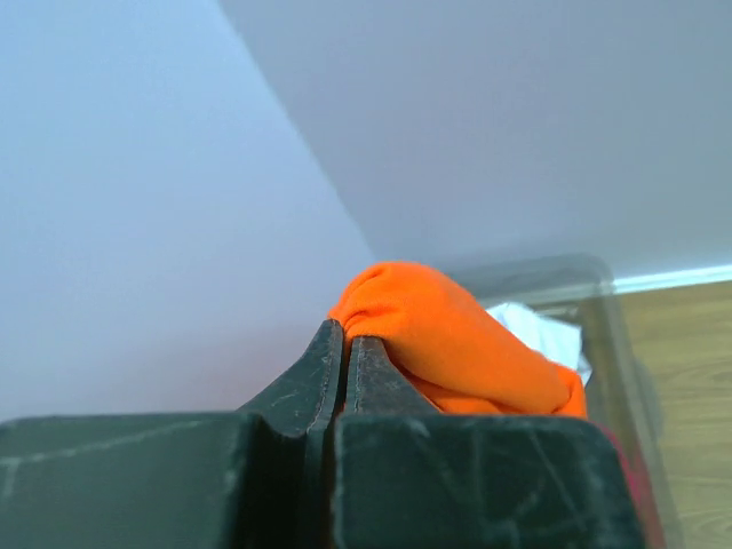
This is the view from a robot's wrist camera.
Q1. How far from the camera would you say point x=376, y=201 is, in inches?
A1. Approx. 22.9 inches

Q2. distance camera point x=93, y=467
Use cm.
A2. Approx. 3.1 centimeters

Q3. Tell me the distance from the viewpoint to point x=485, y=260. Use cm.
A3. Approx. 66.1 centimeters

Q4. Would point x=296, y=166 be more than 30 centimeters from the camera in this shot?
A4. Yes

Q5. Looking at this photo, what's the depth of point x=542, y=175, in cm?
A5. Approx. 52.5 centimeters

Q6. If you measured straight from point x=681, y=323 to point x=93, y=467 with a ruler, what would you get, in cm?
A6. Approx. 74.6 centimeters

